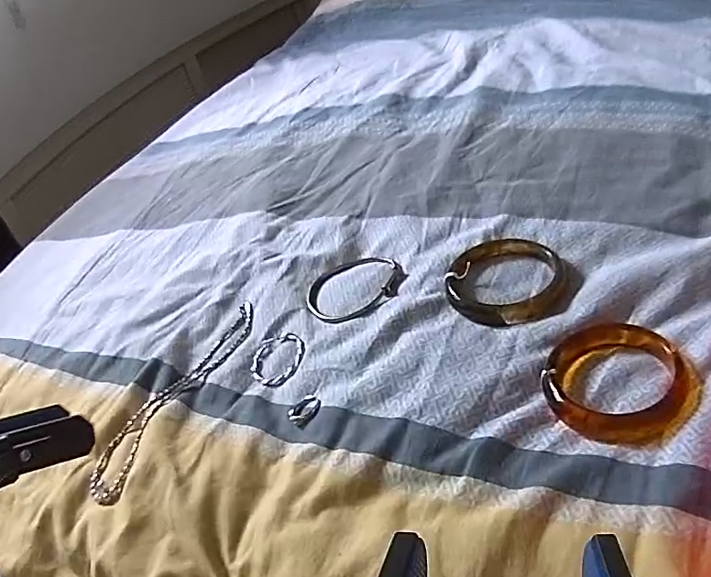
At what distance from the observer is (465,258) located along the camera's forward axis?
372mm

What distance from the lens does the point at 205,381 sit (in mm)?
384

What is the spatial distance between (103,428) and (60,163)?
1.316 meters

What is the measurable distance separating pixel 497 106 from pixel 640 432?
1.402 ft

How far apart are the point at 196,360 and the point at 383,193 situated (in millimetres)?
209

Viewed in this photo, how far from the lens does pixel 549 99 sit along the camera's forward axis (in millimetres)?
549

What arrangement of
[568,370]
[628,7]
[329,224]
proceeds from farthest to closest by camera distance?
[628,7] → [329,224] → [568,370]

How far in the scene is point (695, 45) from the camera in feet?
1.969

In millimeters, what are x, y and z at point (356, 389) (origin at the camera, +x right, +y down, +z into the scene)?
(0, 57, 320)

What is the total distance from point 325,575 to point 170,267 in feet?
1.231

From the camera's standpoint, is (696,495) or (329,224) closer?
(696,495)

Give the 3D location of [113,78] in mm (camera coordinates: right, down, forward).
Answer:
(-754, -648, 1515)

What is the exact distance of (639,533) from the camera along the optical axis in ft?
0.633

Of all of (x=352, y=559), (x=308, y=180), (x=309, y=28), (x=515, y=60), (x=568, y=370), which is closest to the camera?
(x=352, y=559)

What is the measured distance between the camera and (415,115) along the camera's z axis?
24.35 inches

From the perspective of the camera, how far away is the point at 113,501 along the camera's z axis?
1.084 feet

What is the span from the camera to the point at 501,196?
420 millimetres

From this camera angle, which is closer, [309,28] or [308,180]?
[308,180]

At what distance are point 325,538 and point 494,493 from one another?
0.085 meters

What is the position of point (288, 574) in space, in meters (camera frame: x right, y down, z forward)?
(-0.038, 0.132, 0.244)

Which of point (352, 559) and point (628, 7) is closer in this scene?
point (352, 559)

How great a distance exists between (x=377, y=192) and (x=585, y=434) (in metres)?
0.307

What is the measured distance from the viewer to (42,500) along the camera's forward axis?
0.362 meters
